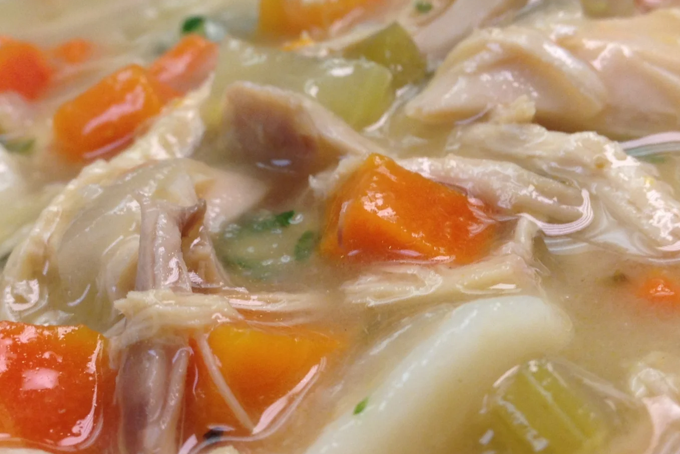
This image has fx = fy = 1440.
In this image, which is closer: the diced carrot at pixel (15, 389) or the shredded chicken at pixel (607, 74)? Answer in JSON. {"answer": "diced carrot"}
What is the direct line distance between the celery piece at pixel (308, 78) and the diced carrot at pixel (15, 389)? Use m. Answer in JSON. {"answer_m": 0.047}
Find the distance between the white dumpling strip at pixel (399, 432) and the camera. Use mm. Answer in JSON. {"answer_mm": 105}
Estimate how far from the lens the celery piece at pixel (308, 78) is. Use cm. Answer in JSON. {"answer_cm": 14.2}
